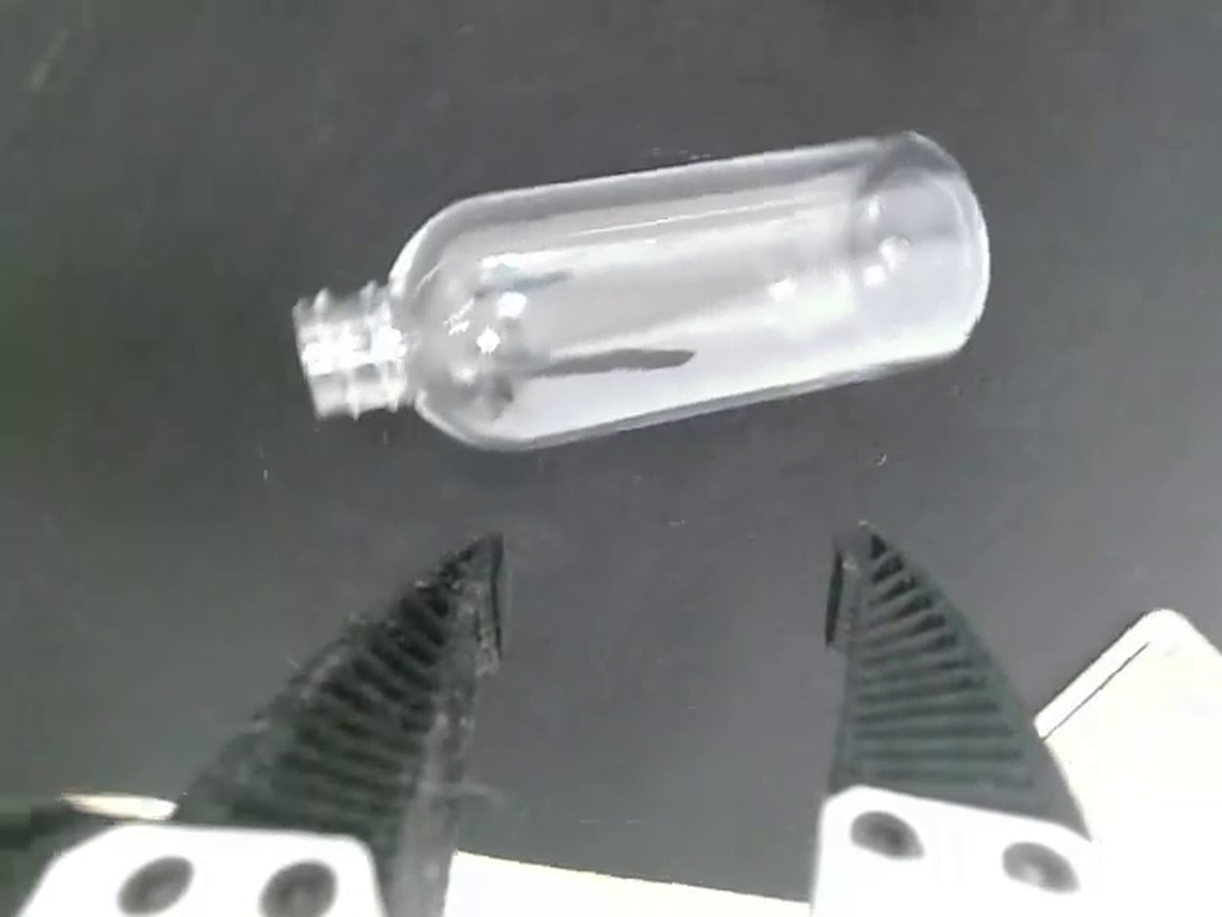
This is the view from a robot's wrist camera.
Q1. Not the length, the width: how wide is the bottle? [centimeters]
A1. 5.0 centimetres

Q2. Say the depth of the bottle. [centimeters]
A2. 15.7 centimetres

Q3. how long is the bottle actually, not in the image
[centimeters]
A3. 14.1 centimetres

